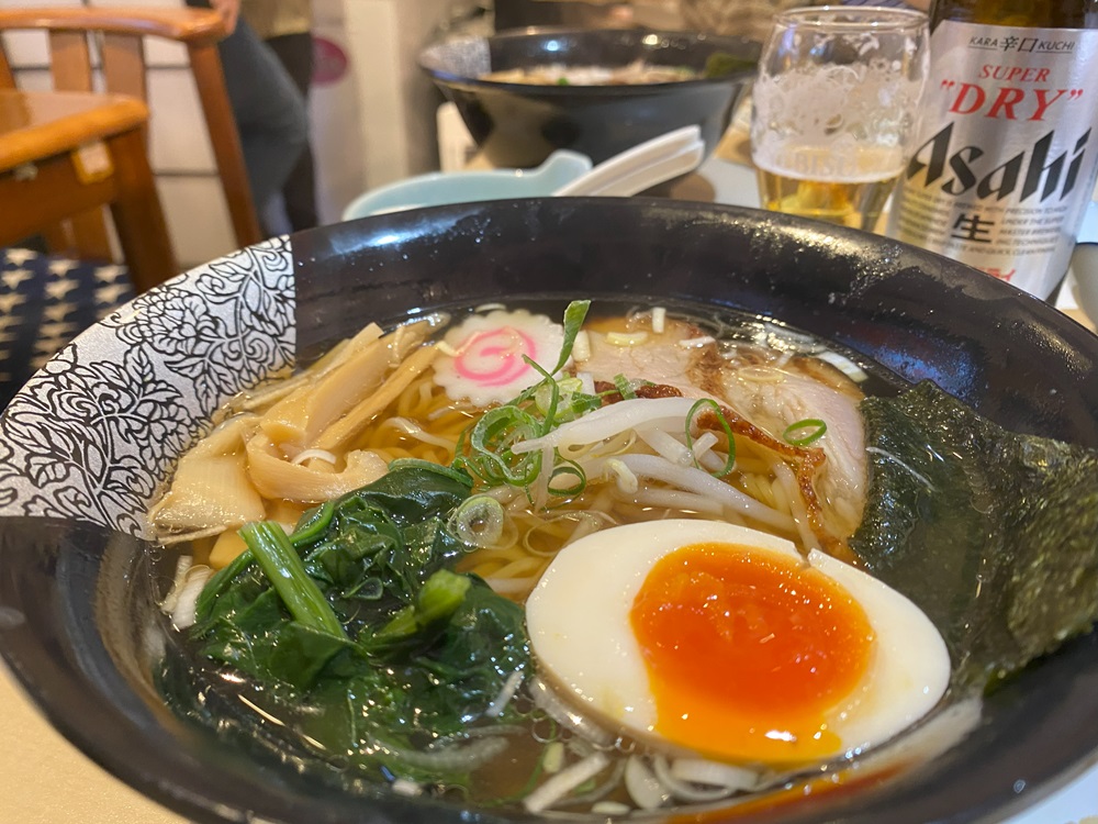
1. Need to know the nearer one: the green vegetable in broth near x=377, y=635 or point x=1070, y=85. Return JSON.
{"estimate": "green vegetable in broth near x=377, y=635"}
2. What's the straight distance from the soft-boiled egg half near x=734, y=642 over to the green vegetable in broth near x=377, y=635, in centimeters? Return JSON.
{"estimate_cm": 4.6}
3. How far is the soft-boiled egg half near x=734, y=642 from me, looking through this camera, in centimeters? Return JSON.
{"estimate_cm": 13.6}
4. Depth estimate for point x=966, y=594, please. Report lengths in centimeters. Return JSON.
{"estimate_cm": 14.5}
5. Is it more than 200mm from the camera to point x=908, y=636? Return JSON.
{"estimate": false}
